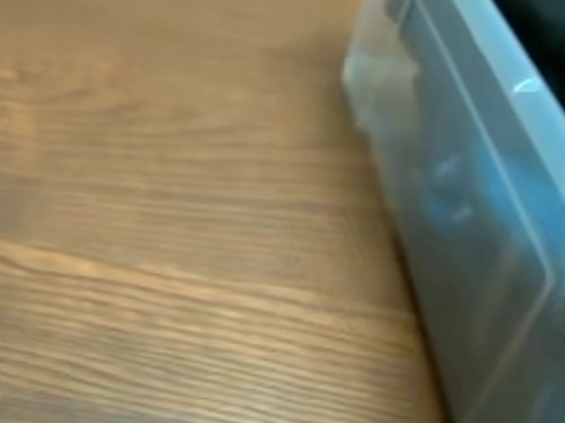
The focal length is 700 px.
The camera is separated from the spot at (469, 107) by 0.283 m.
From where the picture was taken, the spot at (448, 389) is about 0.297 m away.
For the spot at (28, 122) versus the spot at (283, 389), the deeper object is the spot at (28, 122).
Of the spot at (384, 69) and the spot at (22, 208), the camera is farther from the spot at (384, 69).
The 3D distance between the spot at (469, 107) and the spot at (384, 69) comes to 0.117 m.
